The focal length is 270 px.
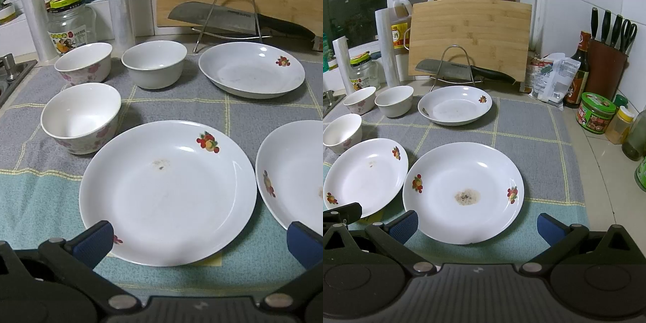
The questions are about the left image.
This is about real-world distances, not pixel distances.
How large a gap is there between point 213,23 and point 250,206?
1.299ft

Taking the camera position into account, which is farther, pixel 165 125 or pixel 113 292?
pixel 165 125

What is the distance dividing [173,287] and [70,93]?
0.290 m

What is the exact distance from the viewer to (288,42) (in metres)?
0.527

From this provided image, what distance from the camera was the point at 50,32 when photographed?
0.507m

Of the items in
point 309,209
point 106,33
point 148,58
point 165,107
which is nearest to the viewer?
point 309,209

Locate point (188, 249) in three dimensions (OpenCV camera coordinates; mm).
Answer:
(24, 81, 236)

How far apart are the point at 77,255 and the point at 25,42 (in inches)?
29.69

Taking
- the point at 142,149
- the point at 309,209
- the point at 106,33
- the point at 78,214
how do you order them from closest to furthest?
the point at 309,209, the point at 78,214, the point at 142,149, the point at 106,33

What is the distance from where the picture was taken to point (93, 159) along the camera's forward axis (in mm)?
299

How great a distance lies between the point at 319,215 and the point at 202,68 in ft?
0.938

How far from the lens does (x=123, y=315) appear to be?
5.6 centimetres

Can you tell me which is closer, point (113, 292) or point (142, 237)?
point (113, 292)

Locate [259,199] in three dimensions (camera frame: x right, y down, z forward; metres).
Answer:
(0.105, 0.041, 0.272)

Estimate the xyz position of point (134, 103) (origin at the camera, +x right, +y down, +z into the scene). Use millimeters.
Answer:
(-44, -92, 416)

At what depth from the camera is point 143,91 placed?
1.436ft

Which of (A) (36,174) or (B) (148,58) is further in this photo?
(B) (148,58)

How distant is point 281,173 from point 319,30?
0.379 meters

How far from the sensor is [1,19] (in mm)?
611

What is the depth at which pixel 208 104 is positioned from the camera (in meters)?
0.392

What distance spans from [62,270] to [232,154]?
0.793 feet

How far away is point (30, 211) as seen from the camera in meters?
0.298

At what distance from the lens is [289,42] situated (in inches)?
20.74
